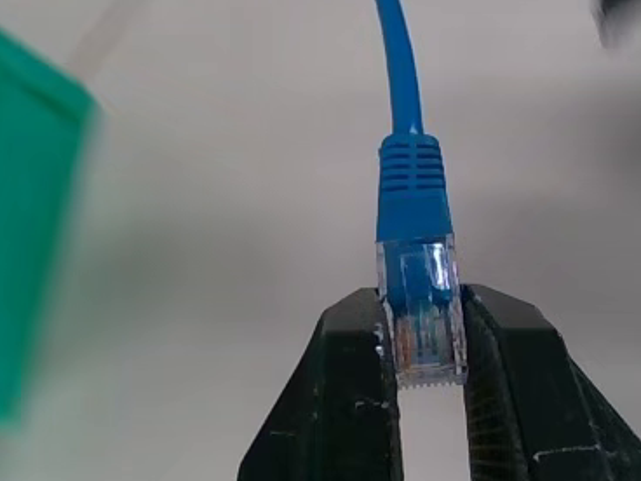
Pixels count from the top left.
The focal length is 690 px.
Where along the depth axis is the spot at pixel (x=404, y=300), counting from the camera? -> 9 centimetres.
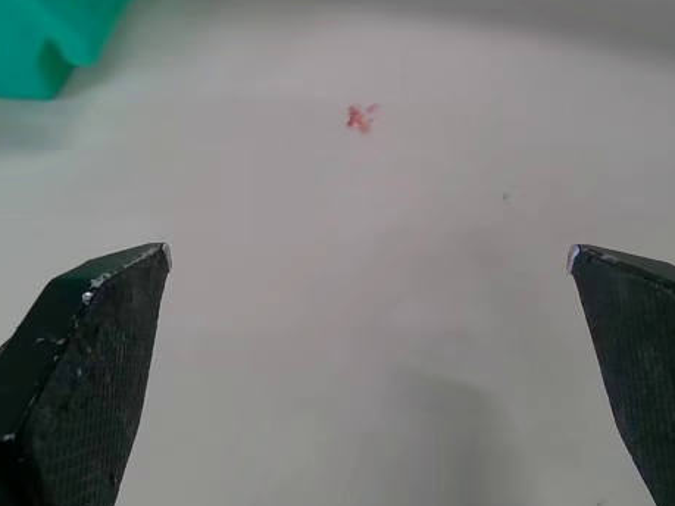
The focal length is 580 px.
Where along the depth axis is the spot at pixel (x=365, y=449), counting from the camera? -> 11 centimetres.
